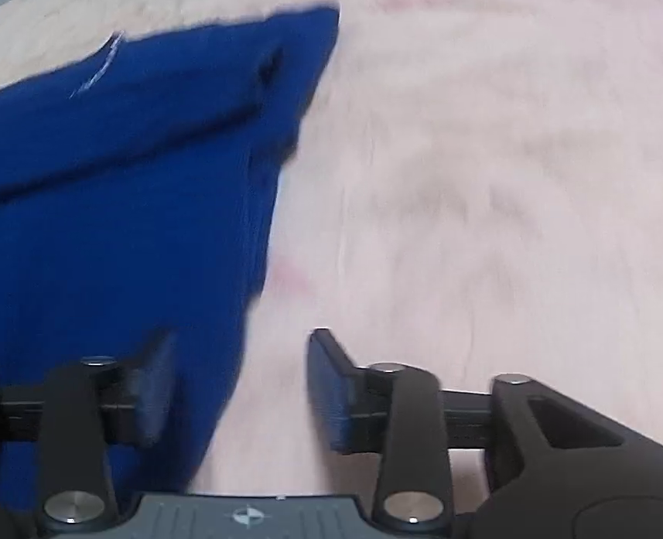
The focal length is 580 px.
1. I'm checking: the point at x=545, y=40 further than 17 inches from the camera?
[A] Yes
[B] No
[B] No
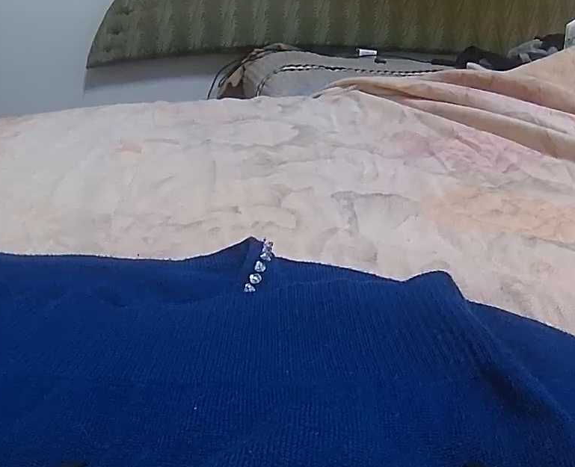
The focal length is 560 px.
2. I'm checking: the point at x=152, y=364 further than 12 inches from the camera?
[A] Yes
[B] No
[B] No
